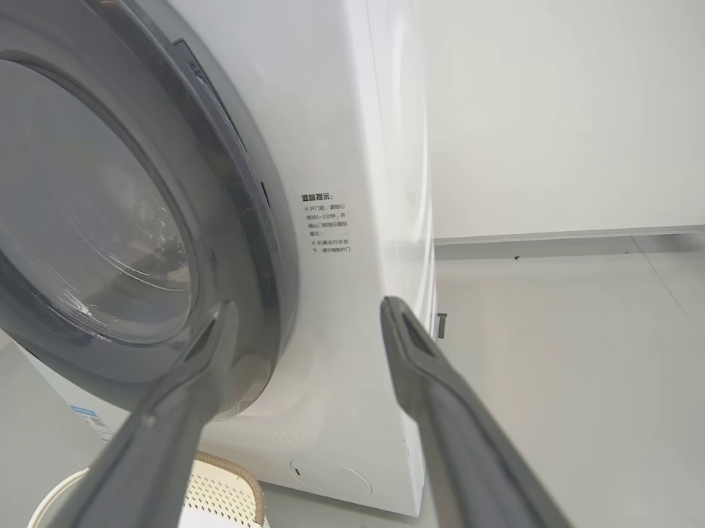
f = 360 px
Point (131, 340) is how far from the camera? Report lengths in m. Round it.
0.41 meters from the camera.
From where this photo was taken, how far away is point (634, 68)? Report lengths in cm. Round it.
68 centimeters, roughly.
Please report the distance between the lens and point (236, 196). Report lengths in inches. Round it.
Roughly 8 inches from the viewpoint.
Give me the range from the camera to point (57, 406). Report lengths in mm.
Approximately 776 millimeters.
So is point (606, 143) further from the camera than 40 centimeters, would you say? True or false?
True.
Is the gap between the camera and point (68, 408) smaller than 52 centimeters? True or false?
False.
